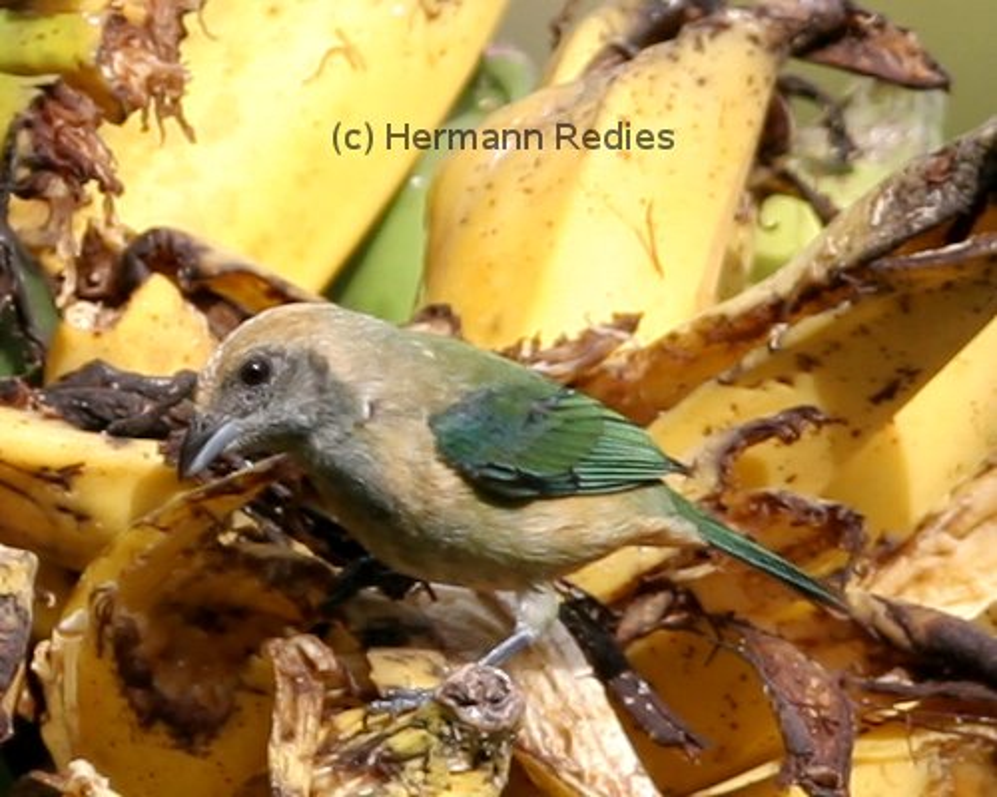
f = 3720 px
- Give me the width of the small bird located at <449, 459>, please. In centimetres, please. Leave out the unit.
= 4.6
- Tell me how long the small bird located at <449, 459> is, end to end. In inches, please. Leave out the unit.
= 5.4
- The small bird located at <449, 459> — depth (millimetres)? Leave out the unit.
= 748
